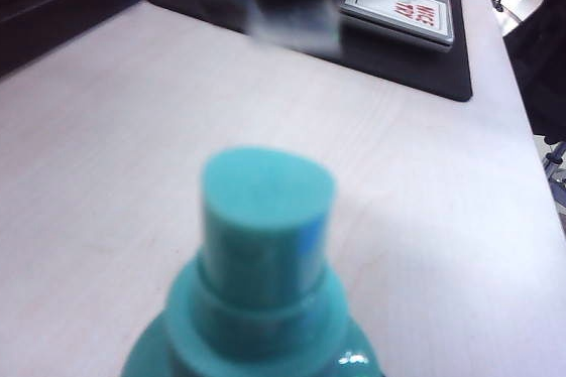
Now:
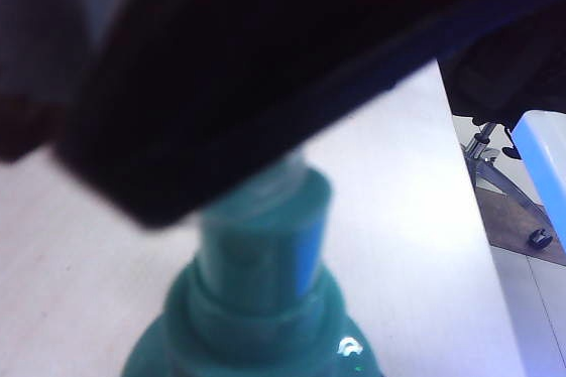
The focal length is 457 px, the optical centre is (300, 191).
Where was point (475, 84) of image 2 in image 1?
[549, 101]
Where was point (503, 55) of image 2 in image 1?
out of view
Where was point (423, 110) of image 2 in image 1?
[500, 122]
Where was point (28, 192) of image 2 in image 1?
[143, 183]
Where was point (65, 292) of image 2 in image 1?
[176, 270]
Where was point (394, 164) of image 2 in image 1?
[472, 173]
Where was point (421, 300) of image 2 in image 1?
[501, 305]
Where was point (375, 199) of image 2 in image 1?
[453, 205]
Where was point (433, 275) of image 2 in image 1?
[513, 282]
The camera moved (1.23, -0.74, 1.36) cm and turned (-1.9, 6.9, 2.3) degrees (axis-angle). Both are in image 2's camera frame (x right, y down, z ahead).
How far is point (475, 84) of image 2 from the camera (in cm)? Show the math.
In image 1: (549, 101)
Lens distortion: small
Corrected for the turn = (549, 101) rotated by (1.9, -6.9, -2.3) degrees = (479, 82)
Disparity in x = 479 - 475 = 4 px, too small to triangulate
Estimated depth ≈ 111.0 cm
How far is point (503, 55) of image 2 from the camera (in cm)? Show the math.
In image 1: out of view, so can't triangulate
Estimated depth ≈ 106.4 cm
